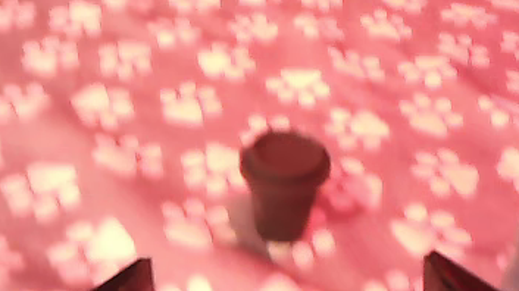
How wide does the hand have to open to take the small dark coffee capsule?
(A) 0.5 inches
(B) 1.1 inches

(B) 1.1 inches

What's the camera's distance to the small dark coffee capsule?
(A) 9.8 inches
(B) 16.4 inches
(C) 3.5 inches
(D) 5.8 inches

(A) 9.8 inches

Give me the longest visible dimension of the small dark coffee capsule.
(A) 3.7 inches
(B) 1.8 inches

(B) 1.8 inches

